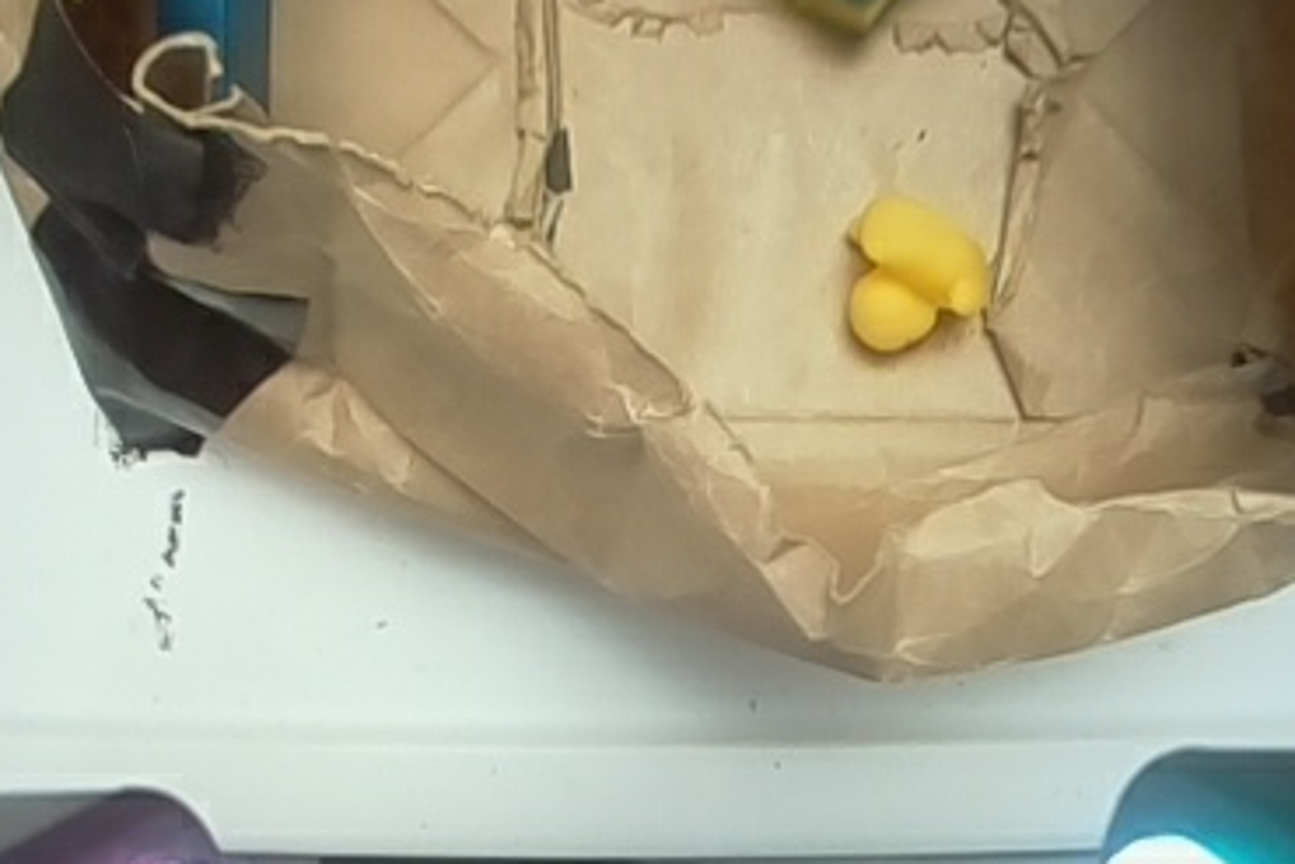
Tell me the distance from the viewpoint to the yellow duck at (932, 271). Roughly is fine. 23 centimetres
